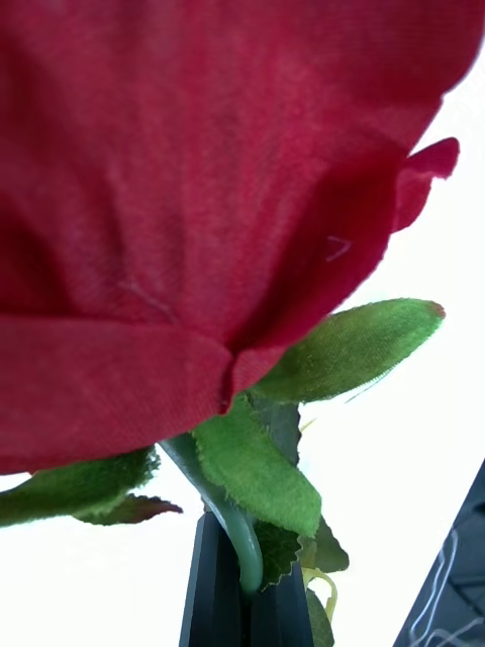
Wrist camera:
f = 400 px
Point <372, 597> is how far from the camera? Report lengths in cm. 28.3
please estimate depth for point <26, 592>
Report lengths in cm. 25.5
Find the distance between point <40, 581> and the camera. Report lengths in cm. 25.7
Are the camera and point <395, 581> separated by more than 10 cm? Return a boolean. true
